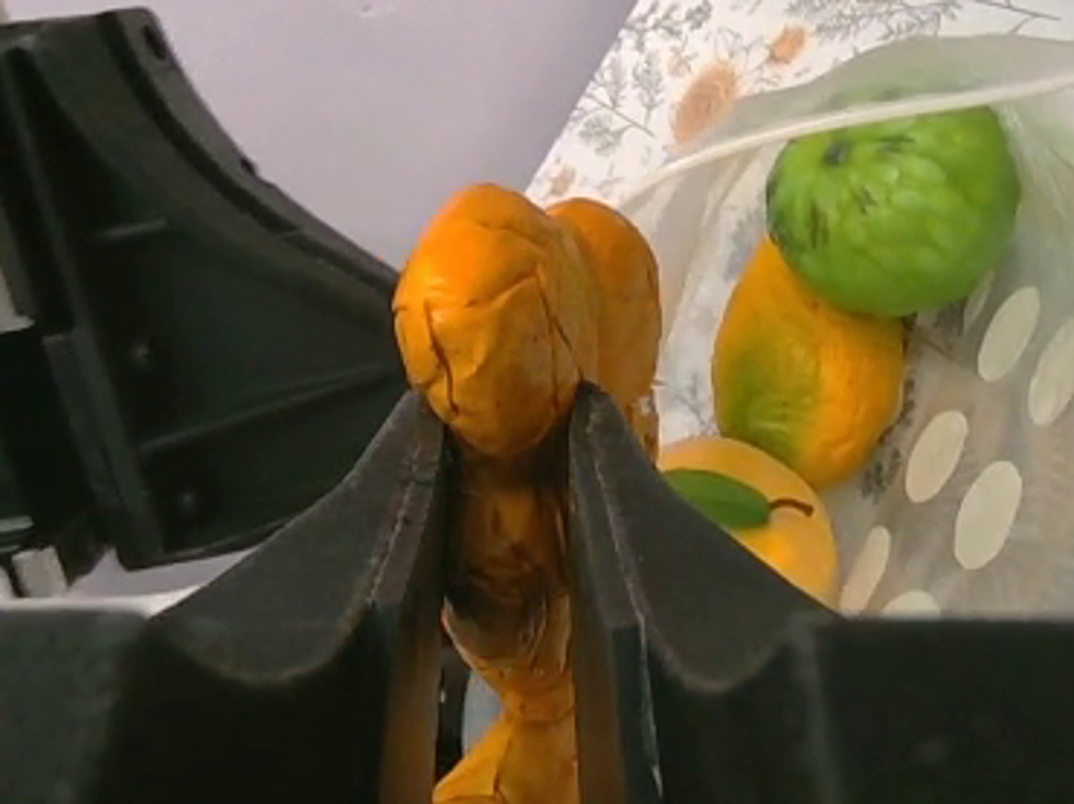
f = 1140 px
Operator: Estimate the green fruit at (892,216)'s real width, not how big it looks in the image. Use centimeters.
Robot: 7.3 cm
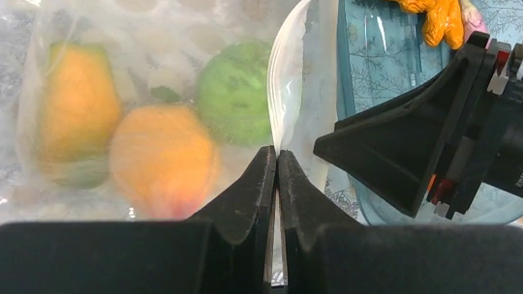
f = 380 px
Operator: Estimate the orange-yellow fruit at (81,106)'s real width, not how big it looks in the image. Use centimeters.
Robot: 5.9 cm
